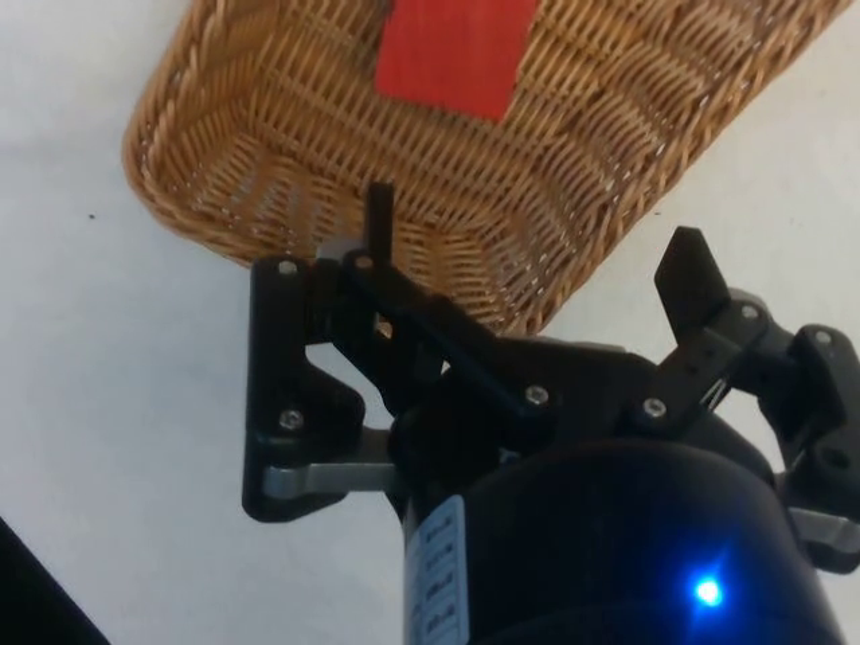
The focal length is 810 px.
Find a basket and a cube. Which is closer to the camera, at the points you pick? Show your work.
Basket: at (241, 160), depth ≈ 35.7 cm
Cube: at (454, 53), depth ≈ 28.5 cm
Depths: 28.5 < 35.7
Closer to the camera: cube
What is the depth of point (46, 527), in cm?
55.7
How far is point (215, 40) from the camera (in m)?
0.289
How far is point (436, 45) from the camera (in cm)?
28.4
